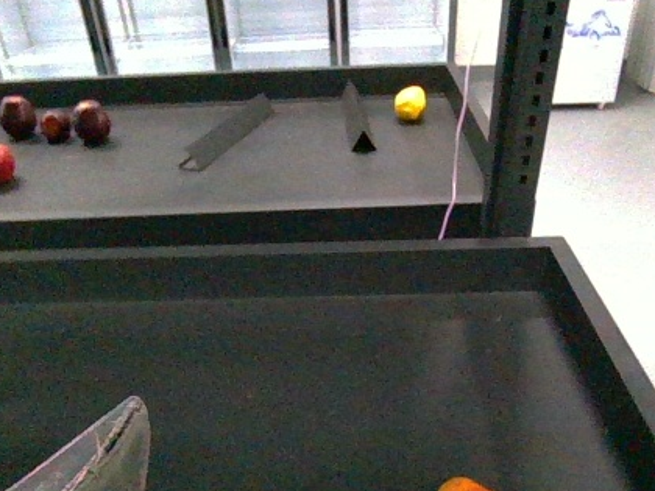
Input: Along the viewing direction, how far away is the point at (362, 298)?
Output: 33 in
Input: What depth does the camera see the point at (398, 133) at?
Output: 54 in
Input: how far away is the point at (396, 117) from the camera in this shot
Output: 57 in
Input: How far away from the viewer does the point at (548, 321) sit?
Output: 30 in
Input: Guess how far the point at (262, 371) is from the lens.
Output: 28 in
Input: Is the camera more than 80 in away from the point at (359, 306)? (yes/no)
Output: No
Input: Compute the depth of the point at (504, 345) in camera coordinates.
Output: 29 in
